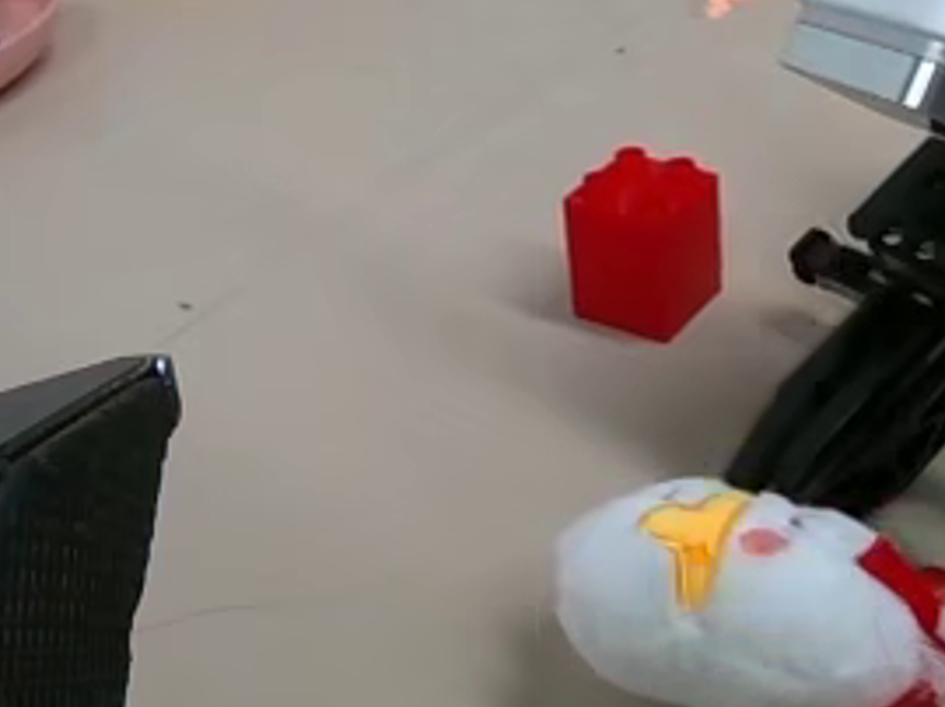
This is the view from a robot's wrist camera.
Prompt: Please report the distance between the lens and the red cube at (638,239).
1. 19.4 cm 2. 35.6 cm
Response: 2

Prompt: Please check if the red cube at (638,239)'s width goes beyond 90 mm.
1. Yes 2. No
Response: 2

